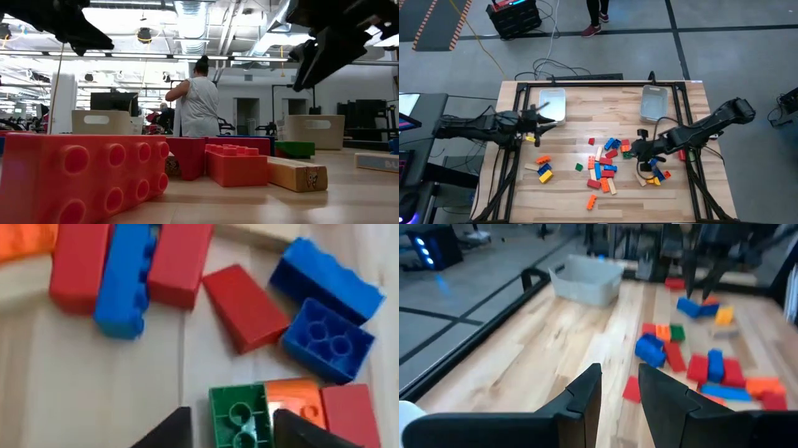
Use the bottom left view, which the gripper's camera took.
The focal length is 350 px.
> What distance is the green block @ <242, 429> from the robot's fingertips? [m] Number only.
0.084
